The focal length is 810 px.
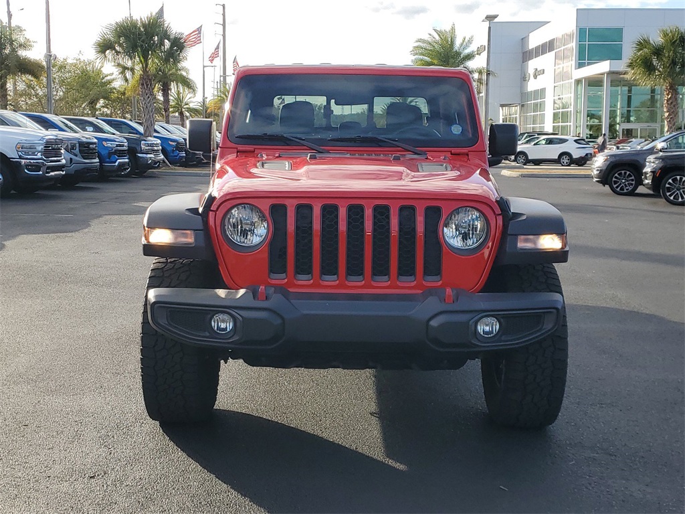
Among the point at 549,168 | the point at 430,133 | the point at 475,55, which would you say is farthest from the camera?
the point at 475,55

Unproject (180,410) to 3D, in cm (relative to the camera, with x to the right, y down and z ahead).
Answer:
(-78, 73, 390)

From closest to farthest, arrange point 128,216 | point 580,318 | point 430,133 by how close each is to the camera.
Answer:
1. point 430,133
2. point 580,318
3. point 128,216

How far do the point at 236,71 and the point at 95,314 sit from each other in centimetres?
243

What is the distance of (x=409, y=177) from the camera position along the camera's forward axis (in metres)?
3.88

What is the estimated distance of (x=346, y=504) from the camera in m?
3.26

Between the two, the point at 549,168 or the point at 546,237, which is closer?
the point at 546,237

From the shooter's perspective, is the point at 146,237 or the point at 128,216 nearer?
the point at 146,237

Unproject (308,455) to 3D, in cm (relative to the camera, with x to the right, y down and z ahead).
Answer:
(-16, 91, 375)

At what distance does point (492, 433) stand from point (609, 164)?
16.0 m

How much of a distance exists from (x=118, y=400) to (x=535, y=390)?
2.23 metres

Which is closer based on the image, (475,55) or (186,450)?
(186,450)

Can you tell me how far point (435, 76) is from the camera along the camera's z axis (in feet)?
16.9

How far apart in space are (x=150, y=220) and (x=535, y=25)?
70.2 m

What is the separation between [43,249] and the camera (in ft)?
31.9

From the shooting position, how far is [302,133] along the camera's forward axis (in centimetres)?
491

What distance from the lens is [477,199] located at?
358 cm

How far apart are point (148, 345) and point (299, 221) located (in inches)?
36.3

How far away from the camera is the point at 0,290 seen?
24.1 ft

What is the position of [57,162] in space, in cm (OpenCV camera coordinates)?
(-570, -189, 1627)

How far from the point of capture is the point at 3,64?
39.7 meters

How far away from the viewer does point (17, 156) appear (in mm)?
15219

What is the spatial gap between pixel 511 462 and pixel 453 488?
0.42 metres
